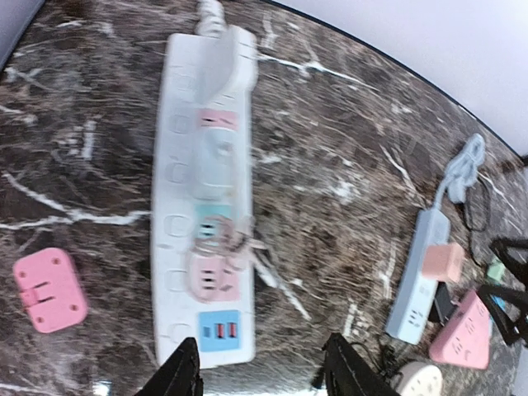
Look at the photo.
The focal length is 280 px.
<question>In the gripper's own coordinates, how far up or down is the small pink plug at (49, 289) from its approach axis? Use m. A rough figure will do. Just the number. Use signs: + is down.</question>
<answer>0.05</answer>
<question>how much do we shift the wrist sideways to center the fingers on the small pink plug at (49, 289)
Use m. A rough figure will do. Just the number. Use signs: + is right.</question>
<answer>-0.17</answer>
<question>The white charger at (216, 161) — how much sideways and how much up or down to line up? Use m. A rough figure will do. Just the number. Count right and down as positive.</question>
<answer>(-0.04, -0.02)</answer>
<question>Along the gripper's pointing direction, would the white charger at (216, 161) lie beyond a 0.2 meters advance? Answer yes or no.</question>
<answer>No.</answer>
